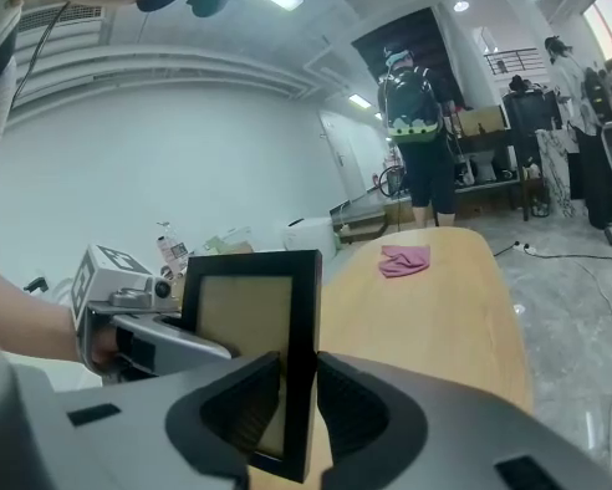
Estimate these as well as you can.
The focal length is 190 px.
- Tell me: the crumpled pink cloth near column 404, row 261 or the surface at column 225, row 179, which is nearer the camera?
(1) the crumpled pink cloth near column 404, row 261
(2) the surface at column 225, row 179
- 1
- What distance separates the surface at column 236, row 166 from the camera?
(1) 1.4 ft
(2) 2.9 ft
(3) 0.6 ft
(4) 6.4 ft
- 4
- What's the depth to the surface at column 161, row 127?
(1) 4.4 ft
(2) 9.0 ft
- 1
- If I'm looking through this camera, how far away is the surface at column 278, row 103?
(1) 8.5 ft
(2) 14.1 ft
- 1
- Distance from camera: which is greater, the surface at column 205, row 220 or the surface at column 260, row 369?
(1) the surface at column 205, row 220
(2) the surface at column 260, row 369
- 1
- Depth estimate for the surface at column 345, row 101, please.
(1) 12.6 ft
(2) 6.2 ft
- 1
